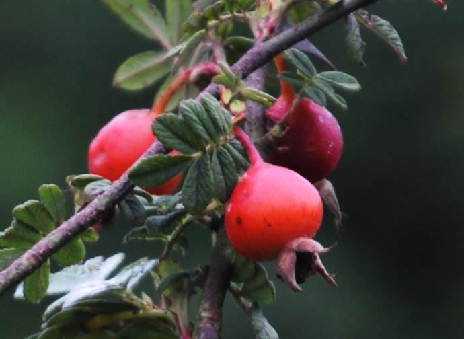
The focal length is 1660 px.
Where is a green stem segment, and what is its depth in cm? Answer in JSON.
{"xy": [181, 83], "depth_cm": 27.0}
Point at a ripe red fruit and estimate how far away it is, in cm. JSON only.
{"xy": [271, 208], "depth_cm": 23.2}
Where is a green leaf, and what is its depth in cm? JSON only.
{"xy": [159, 169], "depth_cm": 23.3}
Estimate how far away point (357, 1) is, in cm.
24.5
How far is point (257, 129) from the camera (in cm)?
25.1
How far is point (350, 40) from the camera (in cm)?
25.4
